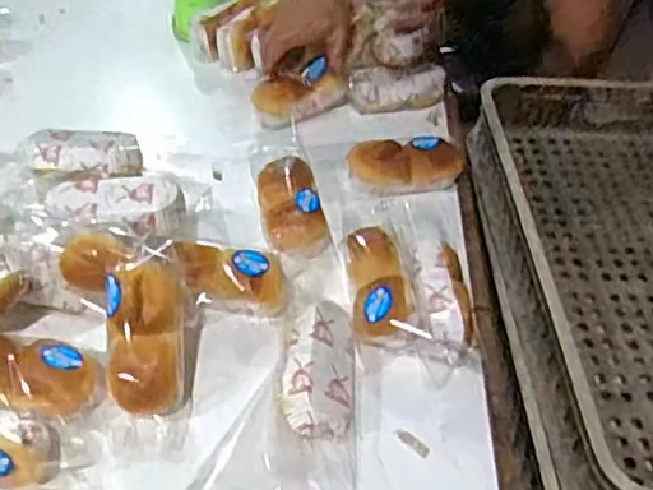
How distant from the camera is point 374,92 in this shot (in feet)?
3.569

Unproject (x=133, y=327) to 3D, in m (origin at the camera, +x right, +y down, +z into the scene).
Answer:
(-0.179, 0.076, 0.682)

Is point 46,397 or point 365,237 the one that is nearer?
point 46,397

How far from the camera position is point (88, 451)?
682 millimetres

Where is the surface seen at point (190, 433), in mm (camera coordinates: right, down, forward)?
(-129, 179, 703)

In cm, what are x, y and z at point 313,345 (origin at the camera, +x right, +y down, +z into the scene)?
(-1.3, 9.7, 72.5)

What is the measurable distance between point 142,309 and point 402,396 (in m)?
0.275

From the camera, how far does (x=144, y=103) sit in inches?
42.18

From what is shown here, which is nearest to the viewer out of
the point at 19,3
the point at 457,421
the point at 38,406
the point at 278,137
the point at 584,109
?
the point at 38,406

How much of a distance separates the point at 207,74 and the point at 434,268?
0.527 metres

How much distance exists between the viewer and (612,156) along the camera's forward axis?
1102 millimetres

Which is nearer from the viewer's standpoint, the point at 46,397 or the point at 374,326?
the point at 46,397

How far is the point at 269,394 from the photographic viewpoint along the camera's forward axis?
2.375 feet

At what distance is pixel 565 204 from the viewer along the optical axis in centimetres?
103.0

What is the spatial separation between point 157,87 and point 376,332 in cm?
55.3

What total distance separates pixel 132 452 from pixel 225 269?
0.216 metres

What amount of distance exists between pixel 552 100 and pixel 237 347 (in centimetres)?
61.5

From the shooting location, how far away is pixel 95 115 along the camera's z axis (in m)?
1.034

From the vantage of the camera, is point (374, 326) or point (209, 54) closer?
point (374, 326)

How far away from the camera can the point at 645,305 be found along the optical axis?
2.968ft

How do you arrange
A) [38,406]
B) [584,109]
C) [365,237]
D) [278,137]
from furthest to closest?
[584,109]
[278,137]
[365,237]
[38,406]

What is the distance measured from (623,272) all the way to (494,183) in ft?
0.642

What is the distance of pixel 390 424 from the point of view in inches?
29.09
